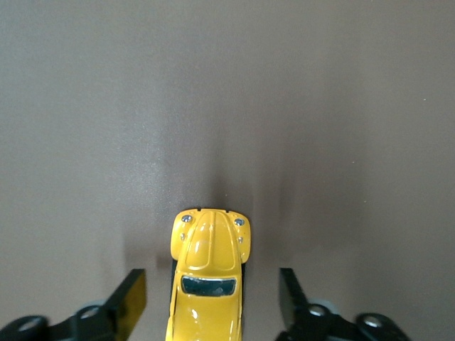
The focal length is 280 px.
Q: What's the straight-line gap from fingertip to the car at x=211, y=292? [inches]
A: 0.7
